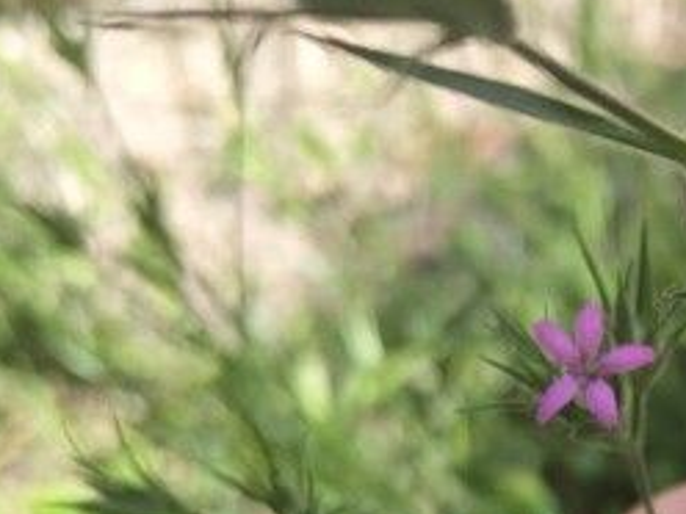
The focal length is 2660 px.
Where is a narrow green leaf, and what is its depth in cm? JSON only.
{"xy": [490, 92], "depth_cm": 27.7}
